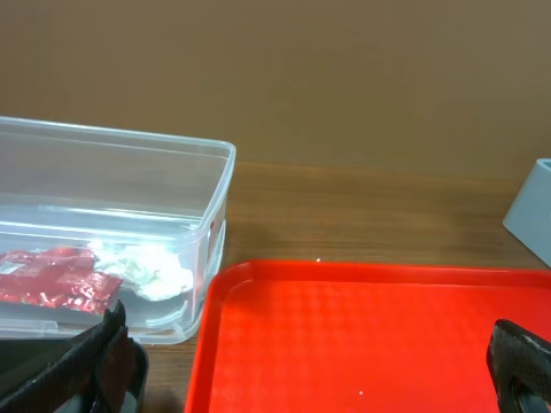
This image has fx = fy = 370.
the wrapper at (40, 279) distance from viewpoint ... 30.6 centimeters.
depth at the tub at (93, 132) ... 39.6 centimeters.
pixel (45, 325) depth estimate ... 29.8 centimeters.
the red tray at (402, 334) camera distance ... 31.7 centimeters.
camera-to-pixel (37, 204) distance ... 44.3 centimeters.
